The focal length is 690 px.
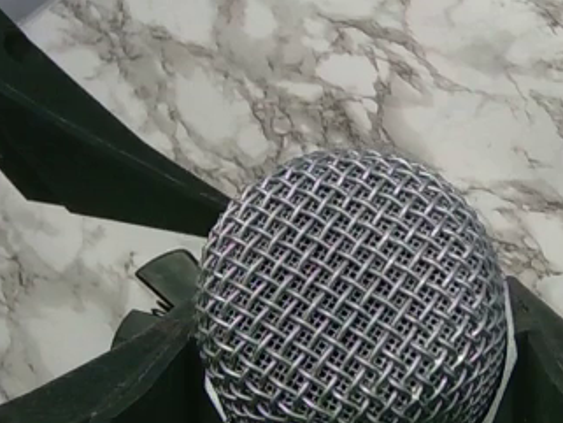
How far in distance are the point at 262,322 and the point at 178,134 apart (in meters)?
0.518

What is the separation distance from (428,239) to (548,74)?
53.4 centimetres

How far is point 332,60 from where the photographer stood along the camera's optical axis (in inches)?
23.90

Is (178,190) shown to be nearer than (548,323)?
No

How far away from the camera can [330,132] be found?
1.894 feet

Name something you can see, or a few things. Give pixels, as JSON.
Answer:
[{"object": "silver-mesh microphone", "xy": [351, 304]}]

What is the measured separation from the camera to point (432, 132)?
56.2 cm

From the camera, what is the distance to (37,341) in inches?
21.36

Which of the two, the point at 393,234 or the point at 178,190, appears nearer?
the point at 393,234

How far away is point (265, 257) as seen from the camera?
0.299 feet

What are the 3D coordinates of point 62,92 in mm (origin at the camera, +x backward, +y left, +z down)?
(-186, 55, -31)

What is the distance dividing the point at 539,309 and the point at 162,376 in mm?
60

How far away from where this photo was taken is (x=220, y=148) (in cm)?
58.7

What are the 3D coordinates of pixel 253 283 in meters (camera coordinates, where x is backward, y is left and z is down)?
(-0.094, 0.003, 0.010)

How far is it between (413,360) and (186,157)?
0.510 meters

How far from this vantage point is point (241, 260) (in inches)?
3.66

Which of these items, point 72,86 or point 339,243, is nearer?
point 339,243

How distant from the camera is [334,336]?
9.2 centimetres
